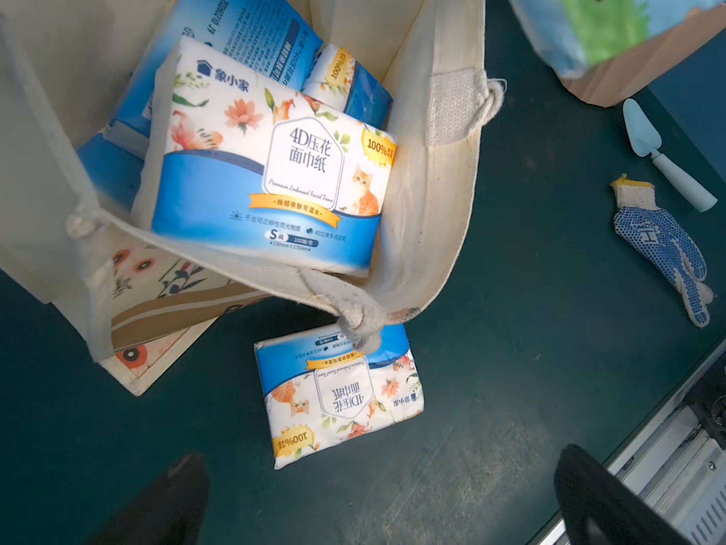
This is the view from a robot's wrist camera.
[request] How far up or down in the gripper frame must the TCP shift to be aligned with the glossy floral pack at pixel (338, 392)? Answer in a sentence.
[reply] Move the gripper 13.2 cm down.
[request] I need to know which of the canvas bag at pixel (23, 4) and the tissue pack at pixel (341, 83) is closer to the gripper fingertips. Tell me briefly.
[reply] Should be the tissue pack.
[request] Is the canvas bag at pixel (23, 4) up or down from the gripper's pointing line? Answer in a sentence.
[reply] The gripper should go up.
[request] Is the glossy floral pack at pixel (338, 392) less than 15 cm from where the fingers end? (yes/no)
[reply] No
